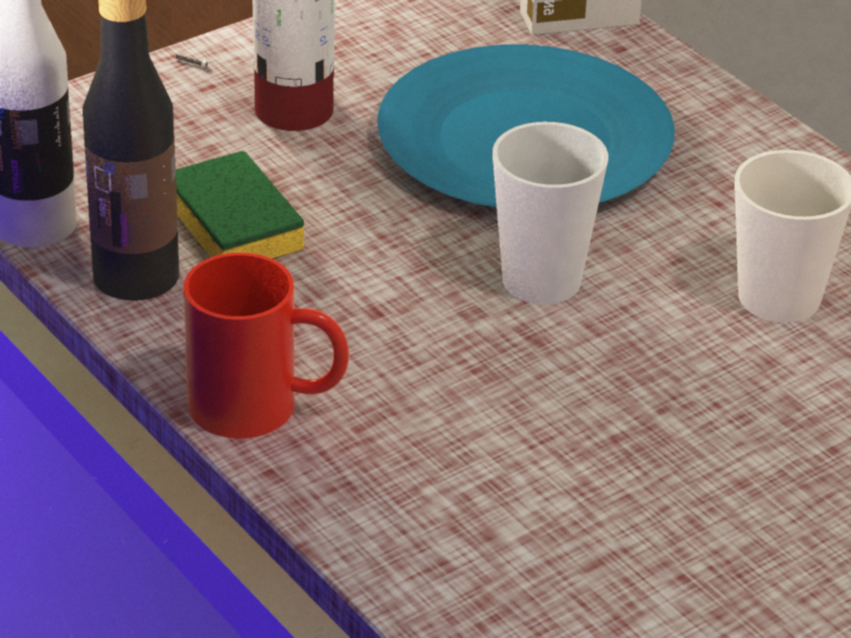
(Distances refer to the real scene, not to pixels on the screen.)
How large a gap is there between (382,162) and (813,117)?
1.459 metres

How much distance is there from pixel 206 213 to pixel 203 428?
0.203 m

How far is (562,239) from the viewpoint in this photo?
177.2cm

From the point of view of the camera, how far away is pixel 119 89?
1.709 meters

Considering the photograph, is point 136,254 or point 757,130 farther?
point 757,130

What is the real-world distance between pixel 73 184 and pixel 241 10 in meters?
1.245

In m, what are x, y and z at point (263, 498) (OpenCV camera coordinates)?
(-0.101, 0.112, 1.648)

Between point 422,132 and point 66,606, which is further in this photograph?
point 422,132

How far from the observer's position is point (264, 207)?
1.848 m

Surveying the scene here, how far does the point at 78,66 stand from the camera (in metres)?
3.261

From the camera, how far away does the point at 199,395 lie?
5.525 feet

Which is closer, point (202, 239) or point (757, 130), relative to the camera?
point (202, 239)

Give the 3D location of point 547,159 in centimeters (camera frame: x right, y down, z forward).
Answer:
(8.4, -11.0, 181.1)

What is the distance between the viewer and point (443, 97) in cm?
199.9

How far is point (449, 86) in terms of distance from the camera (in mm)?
2007

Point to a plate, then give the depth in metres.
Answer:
(509, 91), 2.015 metres

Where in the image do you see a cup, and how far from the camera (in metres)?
(546,207), 1.750 metres

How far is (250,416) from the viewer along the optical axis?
5.517 ft

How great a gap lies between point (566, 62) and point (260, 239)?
0.336 m
